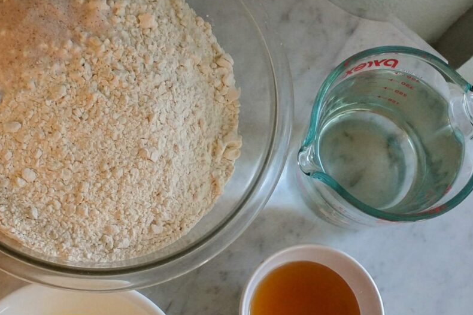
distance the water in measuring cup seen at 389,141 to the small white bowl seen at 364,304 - 120 mm
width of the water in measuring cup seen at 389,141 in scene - 109 mm
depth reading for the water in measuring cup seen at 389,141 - 616 mm
